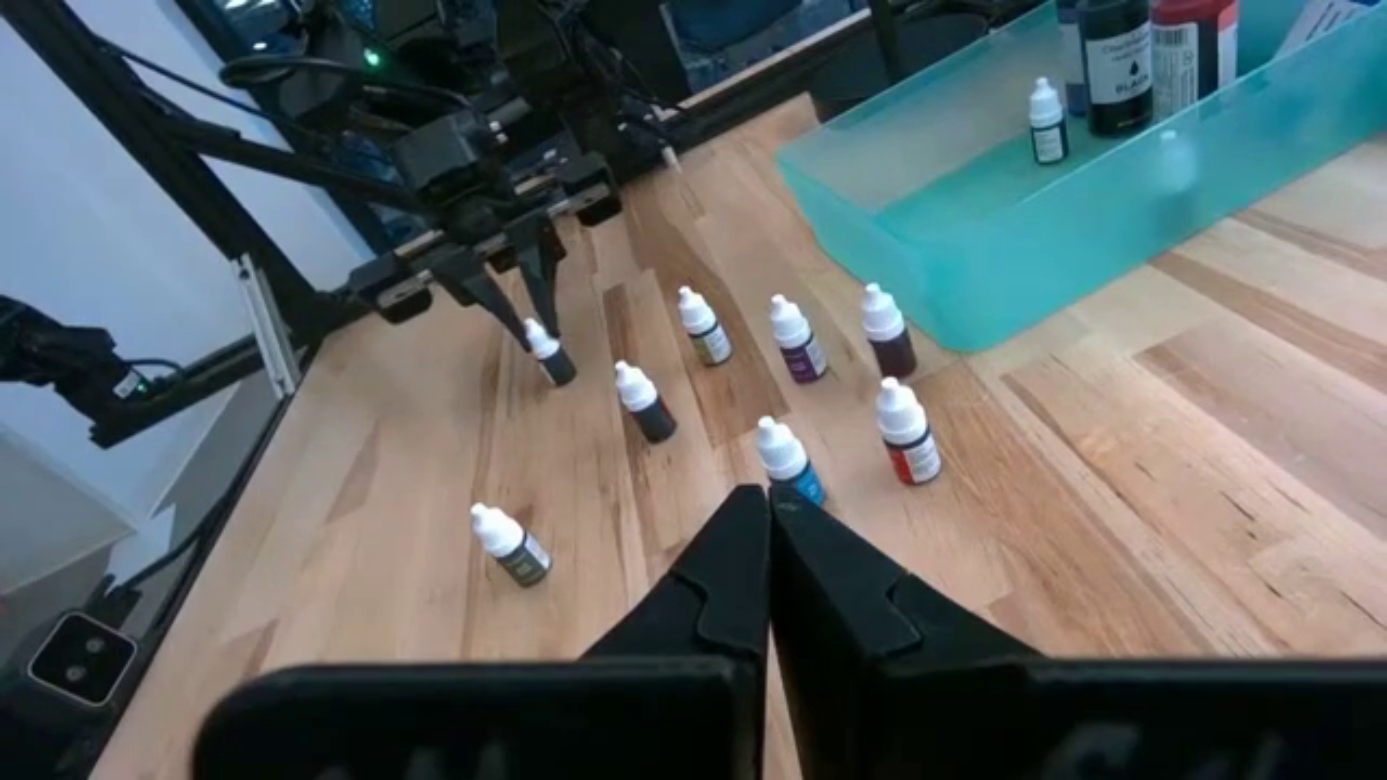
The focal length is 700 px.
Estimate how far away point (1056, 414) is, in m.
0.284
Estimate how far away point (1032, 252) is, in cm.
31.7
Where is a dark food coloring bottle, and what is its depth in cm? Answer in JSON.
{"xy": [642, 401], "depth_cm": 36.3}
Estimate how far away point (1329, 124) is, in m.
0.319
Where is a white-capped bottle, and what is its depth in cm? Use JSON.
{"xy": [705, 332], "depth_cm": 39.7}
